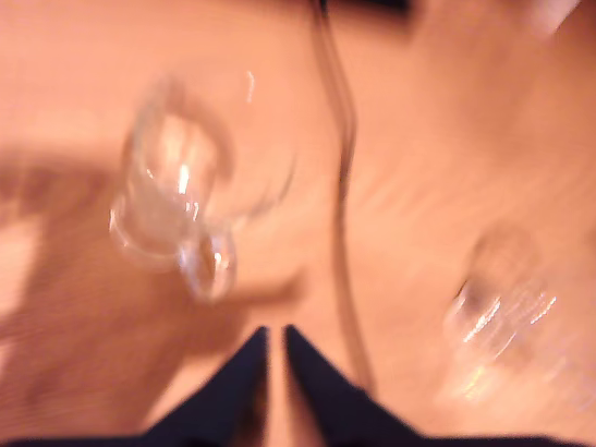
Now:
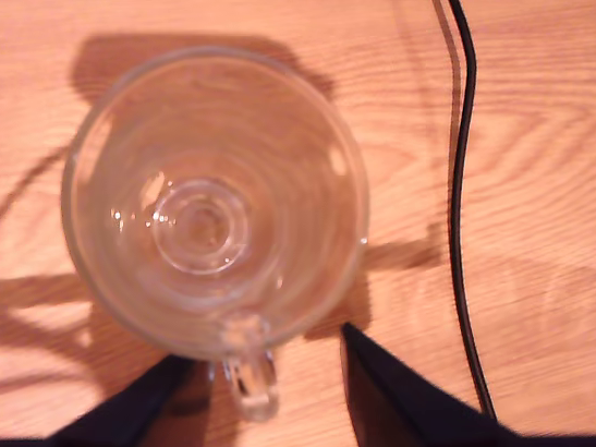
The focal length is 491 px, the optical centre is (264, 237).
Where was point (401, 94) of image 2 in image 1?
[307, 149]
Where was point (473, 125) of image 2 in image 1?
[353, 177]
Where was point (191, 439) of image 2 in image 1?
on the gripper
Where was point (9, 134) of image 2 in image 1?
[27, 131]
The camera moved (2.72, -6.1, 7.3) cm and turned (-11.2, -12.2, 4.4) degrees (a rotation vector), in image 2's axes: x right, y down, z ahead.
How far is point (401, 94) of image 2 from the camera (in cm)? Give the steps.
In image 1: (307, 149)
Lens distortion: small
With the camera's turn undone = (307, 149) rotated by (11.2, 12.2, -4.4) degrees = (410, 31)
Parallax in y = 31 − 94 = -63 px
Pixels from centre = 31 − 237 = -206 px
Depth = (focal length × move down − pixels from centre × move ahead) / parallax = (491 × (-6.1) − (-206) × 7.3) / (-63) = (-2995.1 − (-1503.8)) / (-63) = -1491.3 / (-63) = 23.7 cm
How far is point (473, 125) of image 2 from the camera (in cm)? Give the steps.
In image 1: (353, 177)
Lens distortion: small
With the camera's turn undone = (353, 177) rotated by (11.2, 12.2, -4.4) degrees = (465, 56)
Parallax in y = 56 − 125 = -69 px
Pixels from centre = 56 − 237 = -181 px
Depth = (focal length × move down − pixels from centre × move ahead) / parallax = (491 × (-6.1) − (-181) × 7.3) / (-69) = (-2995.1 − (-1321.3)) / (-69) = -1673.8 / (-69) = 24.3 cm
